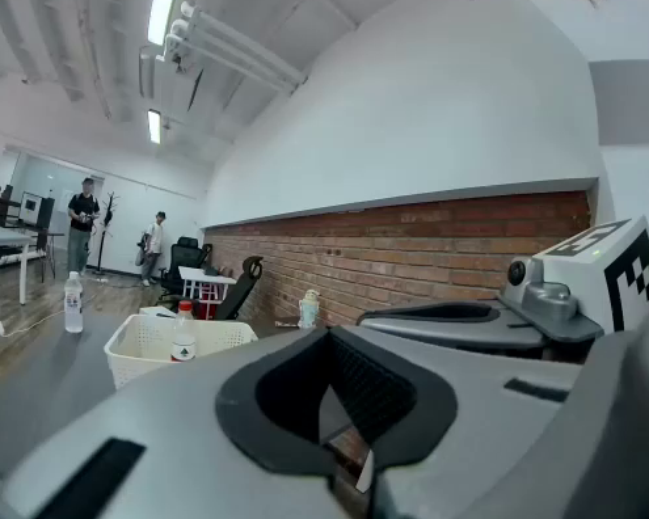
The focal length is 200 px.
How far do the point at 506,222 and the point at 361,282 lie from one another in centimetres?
67.0

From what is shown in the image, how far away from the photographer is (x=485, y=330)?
0.289ft

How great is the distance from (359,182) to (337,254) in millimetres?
421

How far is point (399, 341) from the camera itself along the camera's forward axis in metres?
0.091

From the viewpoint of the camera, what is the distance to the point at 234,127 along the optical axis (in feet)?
9.302

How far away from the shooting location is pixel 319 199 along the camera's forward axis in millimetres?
1078

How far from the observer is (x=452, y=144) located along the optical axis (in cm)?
56.2

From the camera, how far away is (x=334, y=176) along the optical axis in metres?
1.004

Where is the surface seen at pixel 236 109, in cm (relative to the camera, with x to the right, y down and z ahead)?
(-136.6, -225.4, 235.3)

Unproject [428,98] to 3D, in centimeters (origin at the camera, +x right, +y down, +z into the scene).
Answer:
(45.2, -67.4, 62.3)

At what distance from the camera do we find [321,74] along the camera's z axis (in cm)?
126.4

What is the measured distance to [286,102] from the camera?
1.685 metres

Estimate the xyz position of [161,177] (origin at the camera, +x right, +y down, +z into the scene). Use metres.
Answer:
(-3.877, -1.814, 3.649)

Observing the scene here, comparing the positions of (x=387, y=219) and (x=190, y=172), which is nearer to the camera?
(x=387, y=219)

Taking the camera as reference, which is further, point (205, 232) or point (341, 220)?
point (205, 232)

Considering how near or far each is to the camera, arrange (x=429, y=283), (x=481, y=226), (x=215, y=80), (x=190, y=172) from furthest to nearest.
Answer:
(x=190, y=172)
(x=215, y=80)
(x=429, y=283)
(x=481, y=226)

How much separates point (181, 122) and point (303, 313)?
393.1 cm

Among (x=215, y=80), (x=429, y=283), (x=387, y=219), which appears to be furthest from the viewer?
(x=215, y=80)

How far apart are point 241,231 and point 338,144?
5.758 ft

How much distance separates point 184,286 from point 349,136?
106.88 inches

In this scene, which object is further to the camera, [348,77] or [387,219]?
[348,77]

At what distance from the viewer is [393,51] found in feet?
2.427

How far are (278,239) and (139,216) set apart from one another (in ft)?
13.971
